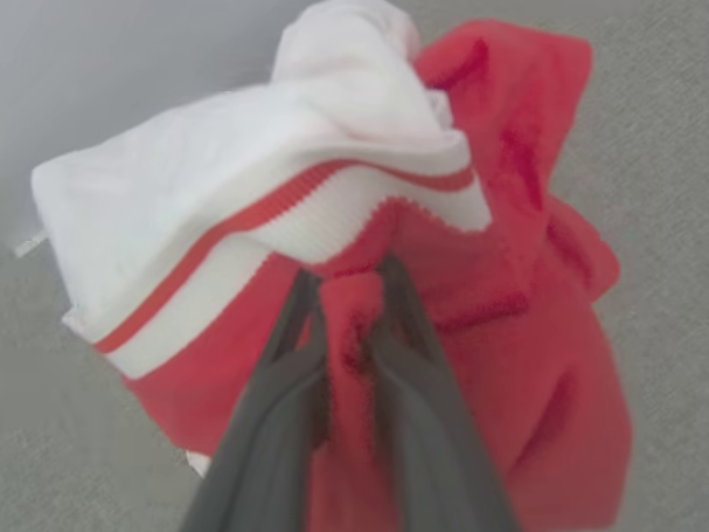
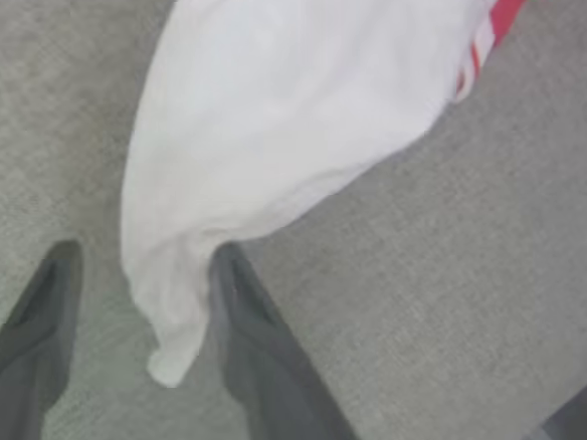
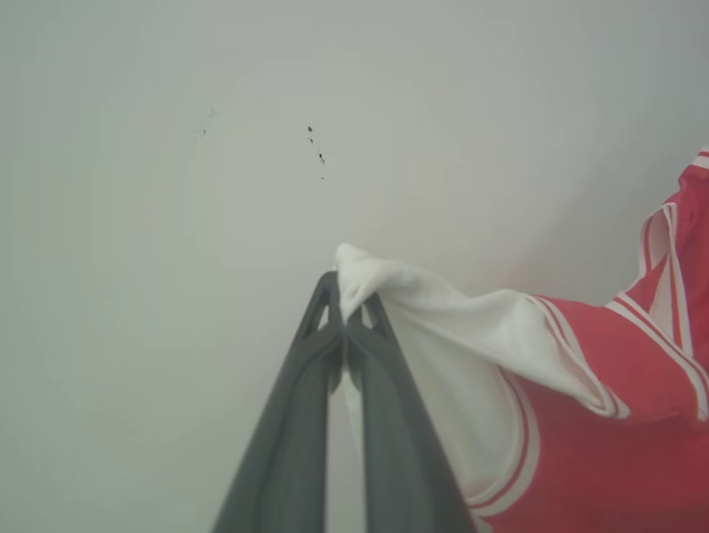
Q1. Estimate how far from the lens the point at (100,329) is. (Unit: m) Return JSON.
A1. {"estimate_m": 0.345}

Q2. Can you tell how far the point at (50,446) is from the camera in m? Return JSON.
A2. {"estimate_m": 0.361}

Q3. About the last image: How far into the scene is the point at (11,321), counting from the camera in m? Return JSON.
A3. {"estimate_m": 0.327}

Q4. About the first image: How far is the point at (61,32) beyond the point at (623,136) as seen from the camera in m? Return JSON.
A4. {"estimate_m": 0.128}

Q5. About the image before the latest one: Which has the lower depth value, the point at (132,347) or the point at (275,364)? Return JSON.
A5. {"estimate": "point at (275,364)"}

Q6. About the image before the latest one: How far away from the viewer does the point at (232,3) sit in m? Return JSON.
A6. {"estimate_m": 0.107}

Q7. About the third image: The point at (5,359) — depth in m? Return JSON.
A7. {"estimate_m": 0.330}

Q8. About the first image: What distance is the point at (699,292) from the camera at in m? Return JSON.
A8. {"estimate_m": 0.266}

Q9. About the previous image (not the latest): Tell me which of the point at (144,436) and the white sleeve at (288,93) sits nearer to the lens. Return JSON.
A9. {"estimate": "white sleeve at (288,93)"}

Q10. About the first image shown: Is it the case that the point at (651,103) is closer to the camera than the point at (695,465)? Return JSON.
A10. {"estimate": false}

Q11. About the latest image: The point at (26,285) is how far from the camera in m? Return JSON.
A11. {"estimate_m": 0.327}

